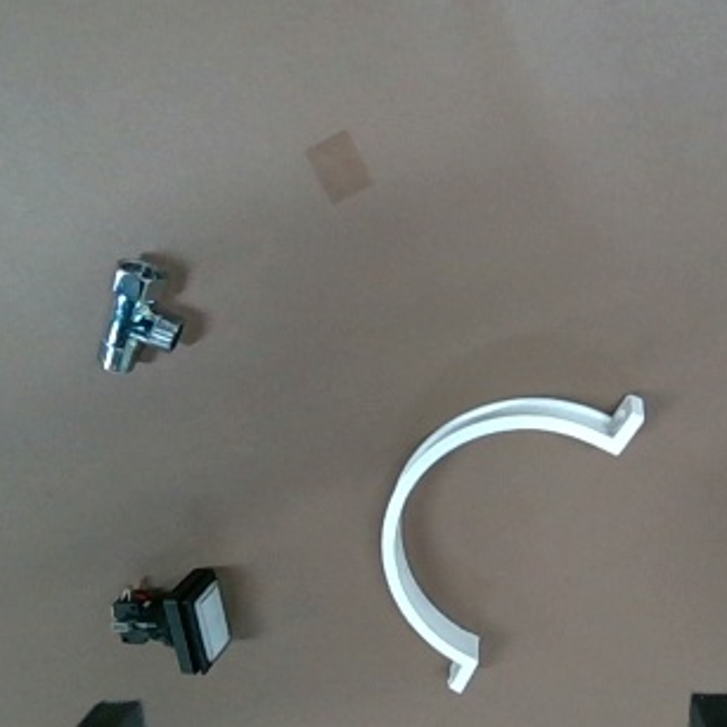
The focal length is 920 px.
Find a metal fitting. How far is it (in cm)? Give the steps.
Pixel: (138, 313)
Opposite edges: (112, 314), (180, 324)
Apparent size = √((180 - 112)² + (324 - 314)²) = 69 px
Physical size ≈ 3.4 cm
Depth = focal length · physical size / apparent size = 920 · 3.4 / 69 = 45.3 cm
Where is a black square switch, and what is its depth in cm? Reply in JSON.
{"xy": [183, 623], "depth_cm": 50.0}
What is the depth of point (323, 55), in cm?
43.3
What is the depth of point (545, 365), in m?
0.48
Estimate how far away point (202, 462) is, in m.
0.50
